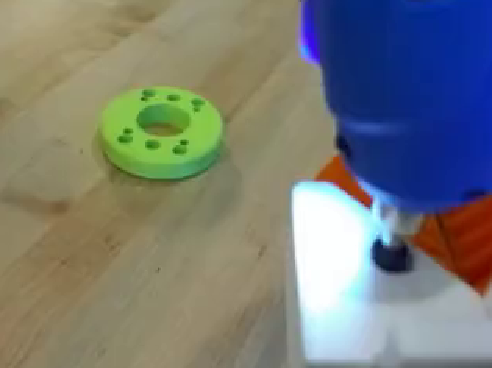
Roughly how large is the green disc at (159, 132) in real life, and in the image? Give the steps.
Physical size ≈ 8.5 cm
Edge pixels: (100, 132), (222, 132)
Size in the image = 222 - 100 = 122 px
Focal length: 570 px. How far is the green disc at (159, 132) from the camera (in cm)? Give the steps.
Depth = focal length * physical size / size in the image = 570 * 8.5 / 122 = 39.7 cm
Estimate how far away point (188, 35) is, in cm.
55.1
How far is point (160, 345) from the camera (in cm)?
29.7
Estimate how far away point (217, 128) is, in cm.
41.5
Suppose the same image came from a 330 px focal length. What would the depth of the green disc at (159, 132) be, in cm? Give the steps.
Depth = focal length * physical size / size in the image = 330 * 8.5 / 122 = 23.0 cm
